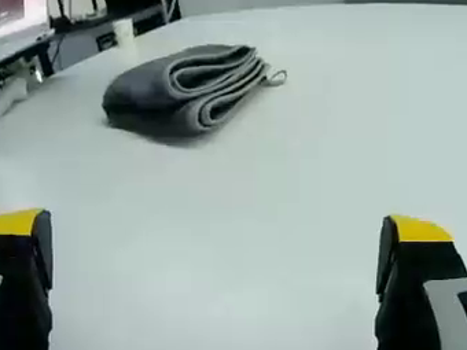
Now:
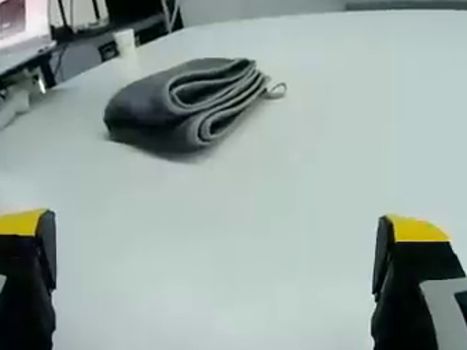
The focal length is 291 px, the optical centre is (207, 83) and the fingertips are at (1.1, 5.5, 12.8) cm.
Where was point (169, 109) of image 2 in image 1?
[170, 93]
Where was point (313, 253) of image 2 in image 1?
[315, 242]
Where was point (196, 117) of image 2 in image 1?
[196, 101]
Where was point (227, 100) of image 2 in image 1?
[227, 86]
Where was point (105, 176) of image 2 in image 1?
[104, 162]
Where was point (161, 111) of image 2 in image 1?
[161, 95]
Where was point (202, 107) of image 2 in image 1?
[202, 92]
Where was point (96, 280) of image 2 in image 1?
[95, 270]
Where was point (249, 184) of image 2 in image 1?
[250, 169]
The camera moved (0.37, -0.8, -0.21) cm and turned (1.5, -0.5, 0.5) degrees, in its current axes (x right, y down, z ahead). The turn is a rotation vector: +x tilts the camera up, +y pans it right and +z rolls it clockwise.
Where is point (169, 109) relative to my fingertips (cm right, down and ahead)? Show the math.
Match in image 1: (170, 93)
Lens distortion: small
Corrected for the turn = (170, 93) rotated by (-1.5, 0.5, -0.5) degrees = (173, 101)
Disparity in y = 101 - 109 = -8 px, too small to triangulate
Estimated depth ≈ 30.6 cm
Right of the camera = (x - centre x) · depth / focal length = (169 - 207) · 30.6 / 291 = -4.0 cm
Down from the camera = (y - centre y) · depth / focal length = (109 - 83) · 30.6 / 291 = 2.7 cm
From the fingertips = (right, down, depth) - fingertips = (-4.0, 2.7, 30.6) - (1.1, 5.5, 12.8) = (-5.1, -2.8, 17.8) cm
Between the fingers? no
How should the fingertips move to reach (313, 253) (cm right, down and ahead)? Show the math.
Match in image 1: (315, 242)
Lens distortion: too large to triangulate
Estimated depth ≈ 16.5 cm
Right of the camera ≈ 7.2 cm
Down from the camera ≈ 11.7 cm
From the fingertips = (right, down, depth) - fingertips = (7.2, 11.7, 16.5) - (1.1, 5.5, 12.8) = (6.1, 6.2, 3.7) cm
Between the fingers? no
